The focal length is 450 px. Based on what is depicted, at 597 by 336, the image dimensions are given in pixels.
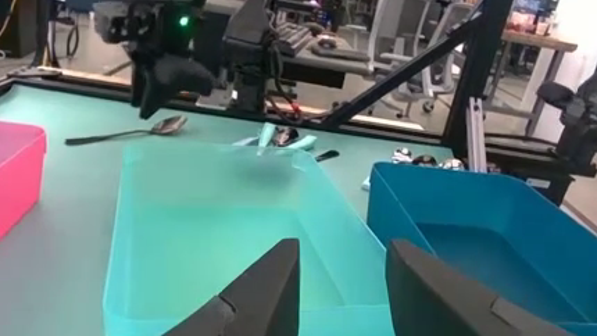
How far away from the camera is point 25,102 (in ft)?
2.168

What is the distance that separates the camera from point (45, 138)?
406 millimetres

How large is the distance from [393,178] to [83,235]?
319 millimetres

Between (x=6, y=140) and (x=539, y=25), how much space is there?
11.950 feet

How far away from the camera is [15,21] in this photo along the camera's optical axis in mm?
3435

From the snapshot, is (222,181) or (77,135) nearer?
(222,181)

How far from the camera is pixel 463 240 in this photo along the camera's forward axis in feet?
1.646

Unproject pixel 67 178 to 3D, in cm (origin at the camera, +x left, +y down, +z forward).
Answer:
(24.5, 1.1, 47.7)

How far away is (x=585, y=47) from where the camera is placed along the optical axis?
323.4 cm

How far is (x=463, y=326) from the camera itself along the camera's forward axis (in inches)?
2.56

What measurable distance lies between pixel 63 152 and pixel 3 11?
12.164ft

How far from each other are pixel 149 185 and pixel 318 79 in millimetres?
790

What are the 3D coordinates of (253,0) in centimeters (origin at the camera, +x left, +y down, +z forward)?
(6.8, -25.4, 68.8)

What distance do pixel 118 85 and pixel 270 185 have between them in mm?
432

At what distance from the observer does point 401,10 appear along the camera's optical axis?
126.00 inches

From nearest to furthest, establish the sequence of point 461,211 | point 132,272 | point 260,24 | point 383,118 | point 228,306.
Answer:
1. point 228,306
2. point 132,272
3. point 461,211
4. point 260,24
5. point 383,118

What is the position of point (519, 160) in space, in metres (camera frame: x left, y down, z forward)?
(-0.399, -0.014, 0.802)

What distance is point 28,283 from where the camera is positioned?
0.326 m

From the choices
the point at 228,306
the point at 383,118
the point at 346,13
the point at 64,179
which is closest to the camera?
the point at 228,306

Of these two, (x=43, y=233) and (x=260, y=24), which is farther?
(x=260, y=24)

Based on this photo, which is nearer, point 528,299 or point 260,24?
point 528,299

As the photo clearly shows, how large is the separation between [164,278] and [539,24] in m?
3.641

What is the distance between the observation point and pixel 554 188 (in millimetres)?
816
